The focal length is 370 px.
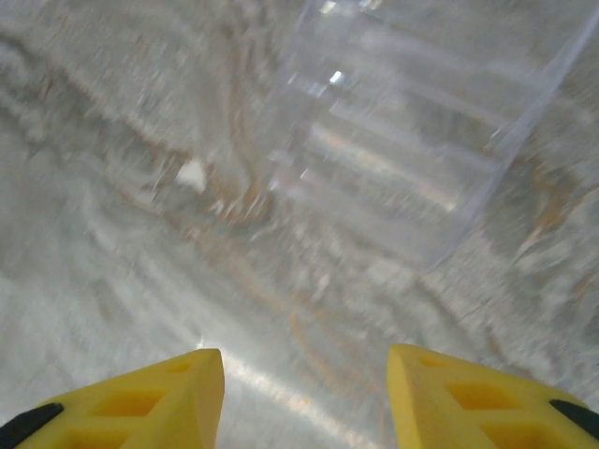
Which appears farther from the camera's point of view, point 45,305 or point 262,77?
point 45,305

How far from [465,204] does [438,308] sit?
0.056 meters

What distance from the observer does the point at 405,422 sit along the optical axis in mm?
79

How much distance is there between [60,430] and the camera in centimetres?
5.8

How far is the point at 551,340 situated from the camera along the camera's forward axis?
0.178m

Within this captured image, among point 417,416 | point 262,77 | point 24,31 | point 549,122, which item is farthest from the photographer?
point 24,31

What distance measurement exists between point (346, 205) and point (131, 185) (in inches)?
5.62

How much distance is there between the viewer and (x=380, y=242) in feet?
0.654

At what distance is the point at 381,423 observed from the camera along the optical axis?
0.199 metres

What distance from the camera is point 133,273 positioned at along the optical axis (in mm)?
240

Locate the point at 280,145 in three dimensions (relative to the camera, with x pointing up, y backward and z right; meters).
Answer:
(0.047, -0.214, -0.012)

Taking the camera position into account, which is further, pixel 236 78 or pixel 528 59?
pixel 236 78

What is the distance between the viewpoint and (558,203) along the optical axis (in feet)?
0.583

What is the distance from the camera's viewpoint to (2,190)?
0.883 ft

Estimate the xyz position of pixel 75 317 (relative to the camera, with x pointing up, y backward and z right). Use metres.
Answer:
(-0.064, -0.251, -0.156)

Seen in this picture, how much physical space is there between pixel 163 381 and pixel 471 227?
16.6 cm

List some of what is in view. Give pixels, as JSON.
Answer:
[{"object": "clear plastic container", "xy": [402, 141]}]

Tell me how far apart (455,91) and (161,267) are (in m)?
0.201
